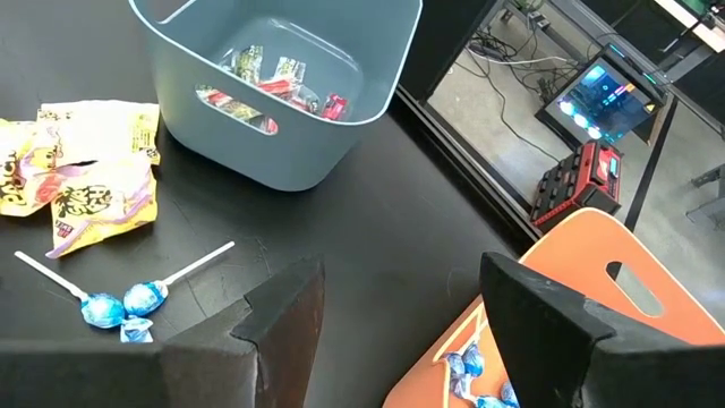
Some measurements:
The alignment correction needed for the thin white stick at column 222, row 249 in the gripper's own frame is 4.9 inches to the left and 3.0 inches down.
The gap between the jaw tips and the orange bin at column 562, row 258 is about 11.7 inches.
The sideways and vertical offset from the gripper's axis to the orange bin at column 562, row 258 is 6.9 inches to the right and 4.5 inches down.
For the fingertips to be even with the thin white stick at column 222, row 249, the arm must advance 6.3 inches.
